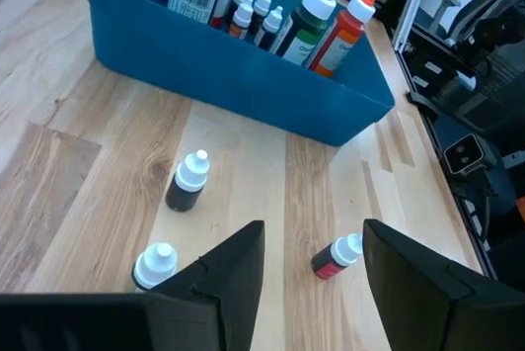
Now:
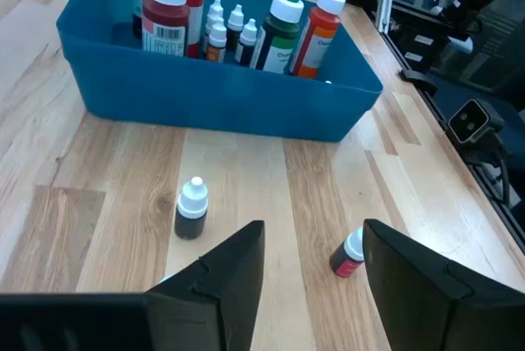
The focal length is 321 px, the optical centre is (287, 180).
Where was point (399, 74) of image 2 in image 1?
[406, 95]
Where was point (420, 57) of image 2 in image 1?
[426, 84]
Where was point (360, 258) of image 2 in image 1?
[346, 262]
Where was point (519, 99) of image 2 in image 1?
[505, 144]
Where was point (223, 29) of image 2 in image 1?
[250, 9]
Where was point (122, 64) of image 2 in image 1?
[146, 19]
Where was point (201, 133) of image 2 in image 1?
[208, 108]
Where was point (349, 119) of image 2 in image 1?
[355, 126]
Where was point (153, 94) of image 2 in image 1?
[169, 57]
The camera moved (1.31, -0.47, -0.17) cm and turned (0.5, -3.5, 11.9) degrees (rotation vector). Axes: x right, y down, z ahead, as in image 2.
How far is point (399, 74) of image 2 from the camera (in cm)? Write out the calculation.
Match in image 1: (406, 95)
Lens distortion: small
With the camera's turn undone = (406, 95) rotated by (-0.5, 3.5, -11.9) degrees = (408, 71)
Disparity in x = 408 - 399 = 9 px, too small to triangulate
Depth ≈ 51.6 cm
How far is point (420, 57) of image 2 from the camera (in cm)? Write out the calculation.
Match in image 1: (426, 84)
Lens distortion: small
With the camera's turn undone = (426, 84) rotated by (-0.5, 3.5, -11.9) degrees = (426, 55)
Disparity in x = 426 - 420 = 6 px, too small to triangulate
Depth ≈ 81.4 cm
